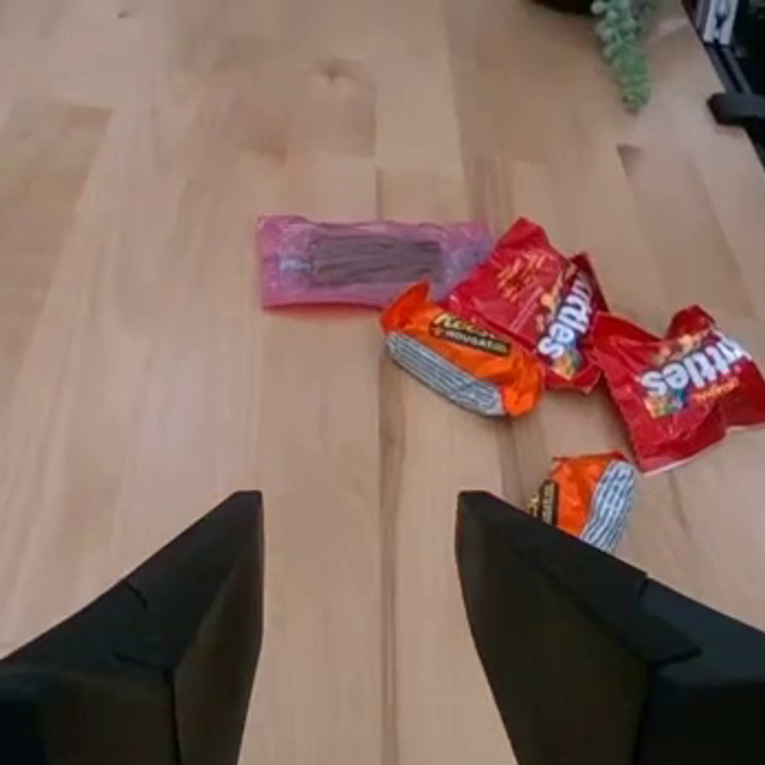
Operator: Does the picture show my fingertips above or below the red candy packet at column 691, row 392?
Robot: Below.
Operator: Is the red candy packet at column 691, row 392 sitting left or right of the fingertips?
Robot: Right.
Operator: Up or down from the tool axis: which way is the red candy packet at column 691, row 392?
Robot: Down.
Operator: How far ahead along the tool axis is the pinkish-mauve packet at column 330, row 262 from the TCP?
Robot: 23.0 centimeters.
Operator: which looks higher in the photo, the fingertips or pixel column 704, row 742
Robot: The fingertips.
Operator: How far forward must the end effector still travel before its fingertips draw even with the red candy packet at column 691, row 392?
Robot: 17.7 centimeters.
